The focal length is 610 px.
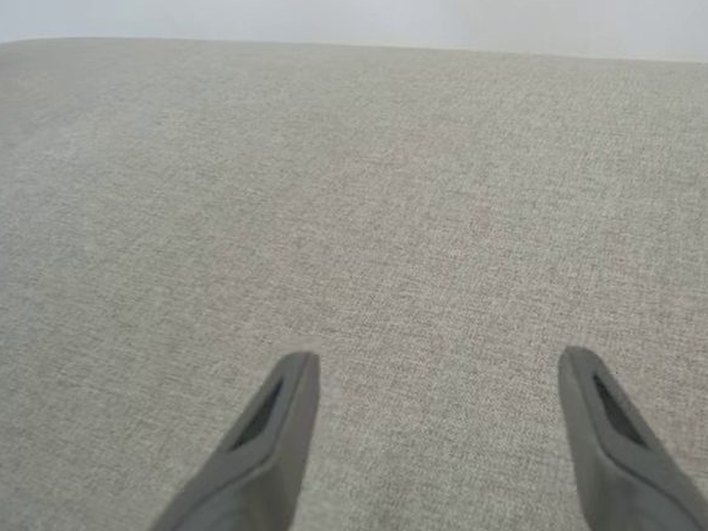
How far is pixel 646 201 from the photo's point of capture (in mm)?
202

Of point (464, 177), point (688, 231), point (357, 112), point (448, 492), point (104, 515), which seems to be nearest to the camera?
point (448, 492)

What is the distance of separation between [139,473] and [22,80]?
0.347 m

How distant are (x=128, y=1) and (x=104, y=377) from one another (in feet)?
2.065

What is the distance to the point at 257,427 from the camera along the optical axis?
9.3cm

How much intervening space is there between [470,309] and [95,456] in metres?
0.114

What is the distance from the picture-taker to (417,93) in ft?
1.007

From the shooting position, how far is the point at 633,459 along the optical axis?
0.247ft

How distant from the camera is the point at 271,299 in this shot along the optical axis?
20.2 cm

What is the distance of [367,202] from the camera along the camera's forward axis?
0.764 ft

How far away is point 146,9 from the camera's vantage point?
712mm

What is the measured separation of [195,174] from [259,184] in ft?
0.108

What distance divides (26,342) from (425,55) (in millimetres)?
254

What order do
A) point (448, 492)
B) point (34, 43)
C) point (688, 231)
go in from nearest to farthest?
point (448, 492) < point (688, 231) < point (34, 43)

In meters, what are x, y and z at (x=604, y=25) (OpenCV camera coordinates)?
(0.204, -0.198, 0.487)

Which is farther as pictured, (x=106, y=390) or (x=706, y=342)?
(x=106, y=390)

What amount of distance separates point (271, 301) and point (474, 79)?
0.181 m

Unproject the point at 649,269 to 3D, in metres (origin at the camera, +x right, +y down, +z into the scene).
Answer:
(0.092, 0.000, 0.176)

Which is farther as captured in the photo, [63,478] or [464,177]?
[464,177]

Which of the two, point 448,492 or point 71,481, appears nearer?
point 448,492

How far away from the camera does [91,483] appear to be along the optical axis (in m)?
0.167

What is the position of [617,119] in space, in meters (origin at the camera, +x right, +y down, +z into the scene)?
(0.115, -0.065, 0.255)

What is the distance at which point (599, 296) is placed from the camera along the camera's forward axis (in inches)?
6.76
